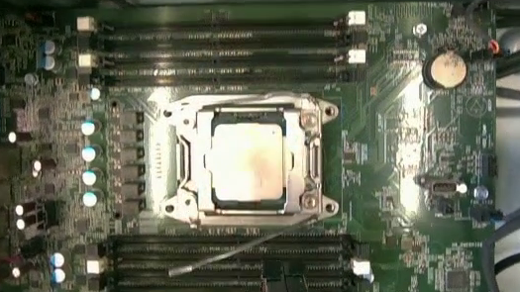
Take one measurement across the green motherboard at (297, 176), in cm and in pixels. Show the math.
Actual size: about 28.1 cm
Edges: (13, 186), (494, 170)
Size in pixels = sqrt((494 - 13)^2 + (186 - 170)^2) = 481 px
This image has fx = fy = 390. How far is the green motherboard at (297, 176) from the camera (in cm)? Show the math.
Distance = focal length * actual size / size in pixels = 390 * 28.1 / 481 = 22.8 cm
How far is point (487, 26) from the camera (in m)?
0.224
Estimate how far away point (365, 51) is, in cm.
22.5
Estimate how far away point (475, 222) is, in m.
0.227
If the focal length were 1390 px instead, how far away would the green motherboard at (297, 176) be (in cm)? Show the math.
Distance = focal length * actual size / size in pixels = 1390 * 28.1 / 481 = 81.2 cm
